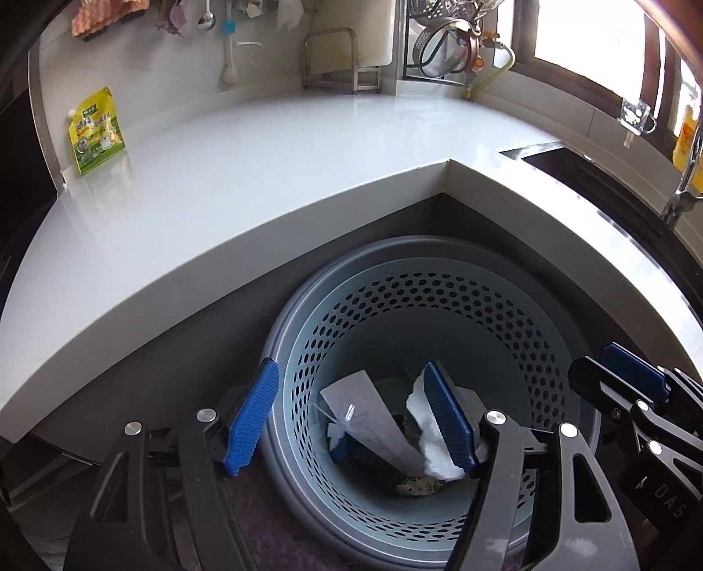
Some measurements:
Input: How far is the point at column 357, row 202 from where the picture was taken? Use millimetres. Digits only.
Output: 181
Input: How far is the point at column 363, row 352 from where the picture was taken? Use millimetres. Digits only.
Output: 329
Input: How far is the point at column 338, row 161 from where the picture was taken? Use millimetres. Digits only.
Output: 198
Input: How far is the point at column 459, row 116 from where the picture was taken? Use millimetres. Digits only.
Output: 373
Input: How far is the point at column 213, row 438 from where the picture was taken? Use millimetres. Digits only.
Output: 64
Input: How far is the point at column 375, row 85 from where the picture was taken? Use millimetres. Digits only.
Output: 482
